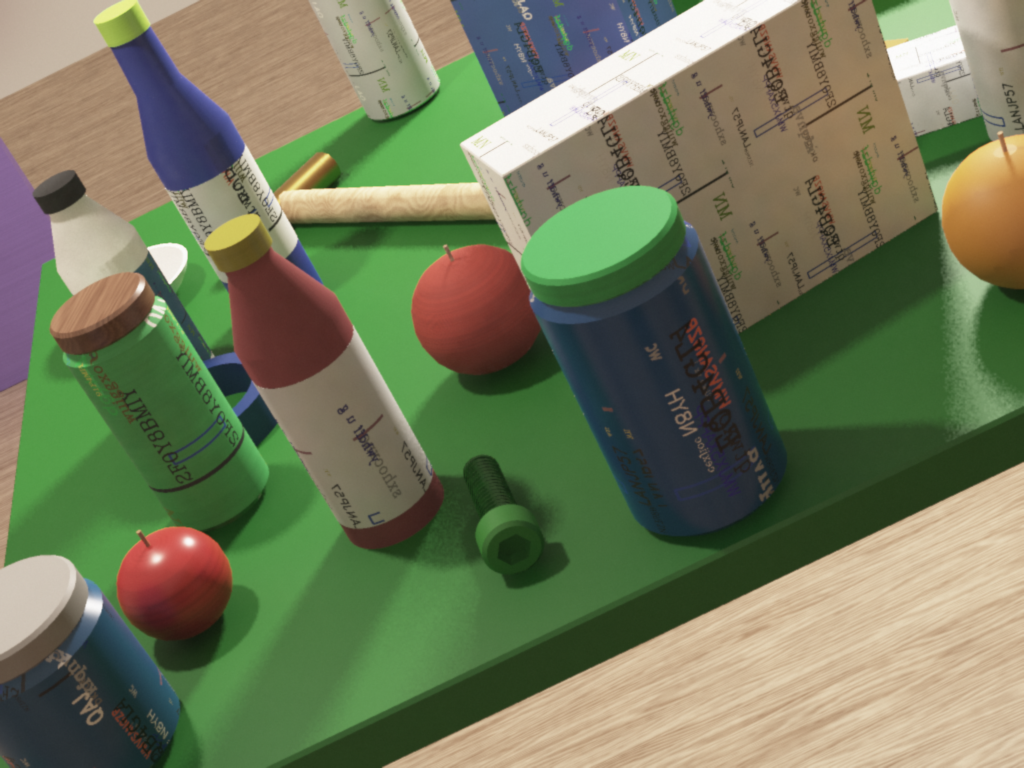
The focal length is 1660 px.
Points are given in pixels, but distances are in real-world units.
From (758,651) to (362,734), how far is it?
1.30m

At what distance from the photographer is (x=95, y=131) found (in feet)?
15.59

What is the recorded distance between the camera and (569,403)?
2.985 ft

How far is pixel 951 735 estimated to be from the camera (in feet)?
5.86

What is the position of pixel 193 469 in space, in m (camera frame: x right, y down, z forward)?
(-0.178, 0.048, 0.926)

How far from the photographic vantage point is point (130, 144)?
4.53 metres

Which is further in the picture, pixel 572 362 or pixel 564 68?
pixel 564 68

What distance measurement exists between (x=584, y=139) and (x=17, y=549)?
46.2 cm

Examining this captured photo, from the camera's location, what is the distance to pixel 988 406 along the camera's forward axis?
2.509ft

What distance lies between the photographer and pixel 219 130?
3.515 feet

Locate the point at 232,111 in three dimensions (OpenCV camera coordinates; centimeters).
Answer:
(-74.1, -72.2, 440.3)

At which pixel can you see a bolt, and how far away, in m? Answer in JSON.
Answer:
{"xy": [501, 520], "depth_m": 0.794}

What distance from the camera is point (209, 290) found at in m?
1.23

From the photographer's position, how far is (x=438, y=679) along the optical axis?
0.77 metres

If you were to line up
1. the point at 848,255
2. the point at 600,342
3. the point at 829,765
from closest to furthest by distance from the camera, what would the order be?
the point at 600,342 → the point at 848,255 → the point at 829,765

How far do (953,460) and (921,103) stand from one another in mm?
295

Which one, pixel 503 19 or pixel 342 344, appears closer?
pixel 342 344

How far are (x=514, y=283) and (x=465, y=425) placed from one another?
0.08 metres
